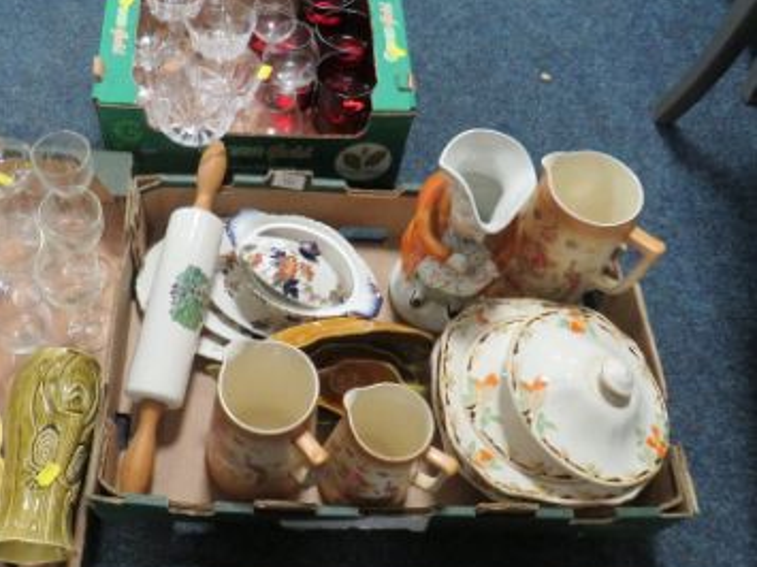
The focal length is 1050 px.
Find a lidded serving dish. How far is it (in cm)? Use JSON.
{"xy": [549, 403], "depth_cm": 104.6}
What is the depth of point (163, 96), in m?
1.43
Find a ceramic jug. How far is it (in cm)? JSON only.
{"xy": [461, 227], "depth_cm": 110.2}
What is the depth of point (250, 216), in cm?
127.3
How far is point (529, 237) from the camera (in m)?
1.13
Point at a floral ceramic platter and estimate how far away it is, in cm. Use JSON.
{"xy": [461, 420], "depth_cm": 110.3}
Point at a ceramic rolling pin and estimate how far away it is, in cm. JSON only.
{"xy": [175, 316], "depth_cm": 117.5}
